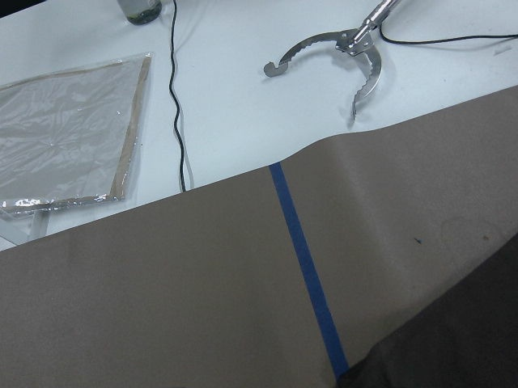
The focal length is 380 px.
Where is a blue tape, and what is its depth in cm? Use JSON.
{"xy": [324, 318], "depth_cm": 25.1}
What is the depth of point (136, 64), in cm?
61.0
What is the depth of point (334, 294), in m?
0.26
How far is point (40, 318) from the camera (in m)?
0.30
